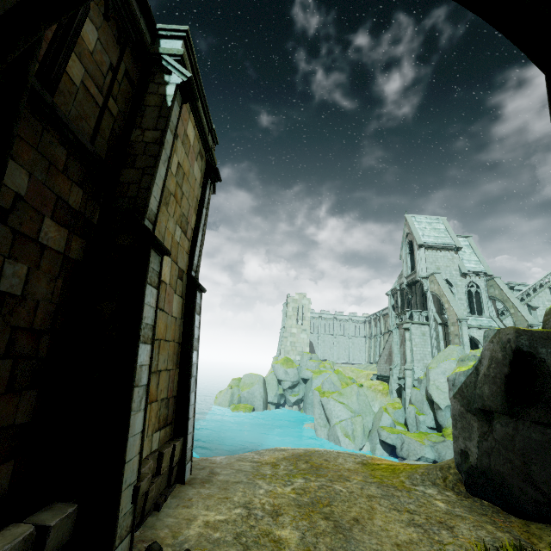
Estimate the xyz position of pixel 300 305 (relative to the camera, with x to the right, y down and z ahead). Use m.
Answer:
(5.00, 6.05, 56.09)

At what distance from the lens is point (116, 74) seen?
6.66 m

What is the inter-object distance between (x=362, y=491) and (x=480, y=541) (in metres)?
2.98

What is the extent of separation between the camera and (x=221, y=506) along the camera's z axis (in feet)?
22.2

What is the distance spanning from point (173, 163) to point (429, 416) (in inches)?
1143

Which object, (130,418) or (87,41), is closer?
(130,418)

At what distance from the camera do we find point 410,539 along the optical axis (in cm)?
622

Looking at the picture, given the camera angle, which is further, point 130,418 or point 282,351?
point 282,351

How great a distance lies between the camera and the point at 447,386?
79.8ft

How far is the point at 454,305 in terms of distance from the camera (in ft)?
93.4

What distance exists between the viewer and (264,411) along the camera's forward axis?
4531 cm

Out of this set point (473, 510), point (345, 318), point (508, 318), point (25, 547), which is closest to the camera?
point (25, 547)

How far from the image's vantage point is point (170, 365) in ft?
25.7

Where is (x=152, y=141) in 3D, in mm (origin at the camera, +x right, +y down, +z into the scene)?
(-2955, -3225, 6637)

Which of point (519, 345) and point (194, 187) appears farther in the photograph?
point (194, 187)

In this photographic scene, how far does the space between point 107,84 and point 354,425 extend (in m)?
32.7

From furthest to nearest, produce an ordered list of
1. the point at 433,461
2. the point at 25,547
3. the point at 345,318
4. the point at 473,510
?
the point at 345,318 > the point at 433,461 > the point at 473,510 > the point at 25,547

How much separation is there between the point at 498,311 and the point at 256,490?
37119mm

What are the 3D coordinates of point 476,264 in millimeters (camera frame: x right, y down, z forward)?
(24946, -1335, 34188)

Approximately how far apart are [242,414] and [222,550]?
133ft

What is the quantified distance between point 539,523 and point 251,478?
7760mm

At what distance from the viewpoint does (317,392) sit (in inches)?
1329

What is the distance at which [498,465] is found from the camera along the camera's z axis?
7.70 metres
